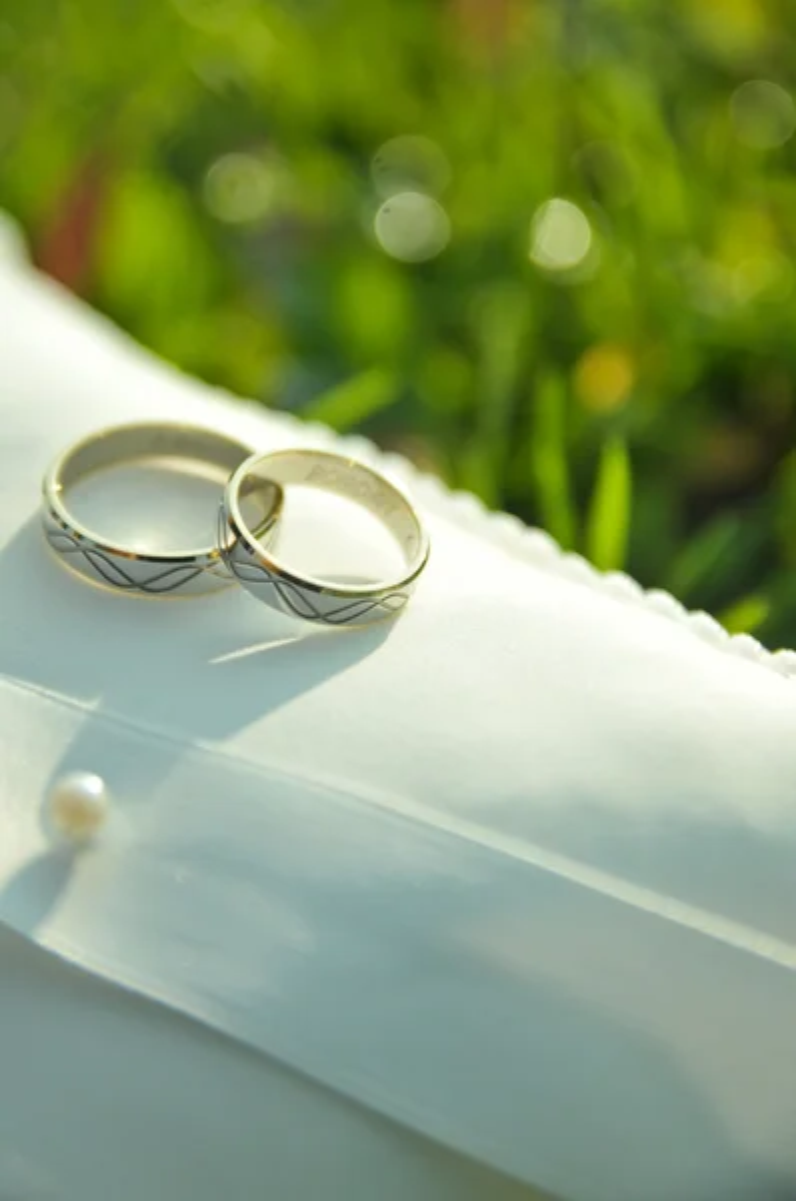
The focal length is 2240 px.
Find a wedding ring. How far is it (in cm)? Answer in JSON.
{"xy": [137, 557], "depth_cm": 19.3}
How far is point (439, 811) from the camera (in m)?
0.181
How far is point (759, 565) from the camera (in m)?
0.266
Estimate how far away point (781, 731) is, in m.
0.186
